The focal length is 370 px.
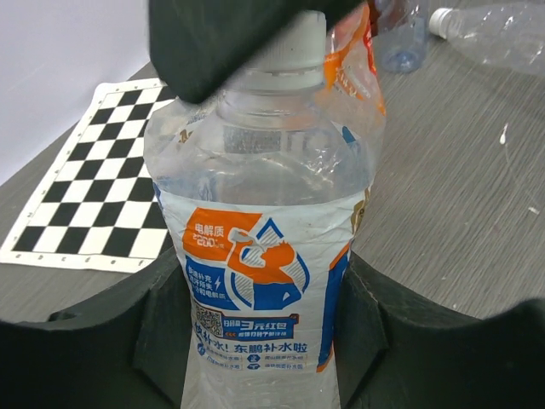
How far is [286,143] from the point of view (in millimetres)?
94

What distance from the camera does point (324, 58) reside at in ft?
0.31

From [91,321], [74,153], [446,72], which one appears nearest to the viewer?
[91,321]

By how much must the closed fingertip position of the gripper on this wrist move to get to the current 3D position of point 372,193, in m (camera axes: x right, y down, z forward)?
(0.104, -0.029, 0.215)

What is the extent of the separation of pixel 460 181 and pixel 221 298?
31.2 centimetres

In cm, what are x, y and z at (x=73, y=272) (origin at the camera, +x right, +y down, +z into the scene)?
(-22.6, 7.7, 41.3)

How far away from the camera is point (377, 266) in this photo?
322mm

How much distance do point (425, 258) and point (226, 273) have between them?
259 mm

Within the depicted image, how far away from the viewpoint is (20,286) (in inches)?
16.62

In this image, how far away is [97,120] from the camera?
57.9cm

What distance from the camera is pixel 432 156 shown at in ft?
1.21

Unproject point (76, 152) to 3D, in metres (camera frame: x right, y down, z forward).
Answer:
(-0.295, -0.079, 0.546)

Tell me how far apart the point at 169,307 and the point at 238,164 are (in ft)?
0.15

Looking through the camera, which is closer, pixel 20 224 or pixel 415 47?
pixel 415 47

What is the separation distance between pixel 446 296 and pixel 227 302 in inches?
9.63

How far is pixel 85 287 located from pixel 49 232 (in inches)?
4.61

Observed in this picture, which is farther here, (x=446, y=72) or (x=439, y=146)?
(x=446, y=72)

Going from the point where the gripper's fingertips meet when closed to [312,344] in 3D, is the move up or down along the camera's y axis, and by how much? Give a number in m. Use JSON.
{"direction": "down", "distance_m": 0.025}

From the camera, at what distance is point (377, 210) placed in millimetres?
353

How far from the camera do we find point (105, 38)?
0.60 meters

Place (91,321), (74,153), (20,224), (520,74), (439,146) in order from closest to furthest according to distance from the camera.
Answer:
(91,321)
(439,146)
(520,74)
(20,224)
(74,153)

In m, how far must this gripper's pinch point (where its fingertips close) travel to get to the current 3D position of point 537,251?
0.26

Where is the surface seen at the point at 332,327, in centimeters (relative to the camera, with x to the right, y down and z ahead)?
(1.9, 3.9, 11.7)

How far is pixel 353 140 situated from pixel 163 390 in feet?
0.28

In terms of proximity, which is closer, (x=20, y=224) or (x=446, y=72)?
(x=446, y=72)

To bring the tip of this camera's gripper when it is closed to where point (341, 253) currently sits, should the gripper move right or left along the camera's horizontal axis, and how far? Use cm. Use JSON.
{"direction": "right", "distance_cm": 2.4}

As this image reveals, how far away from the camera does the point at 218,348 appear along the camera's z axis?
0.379 ft
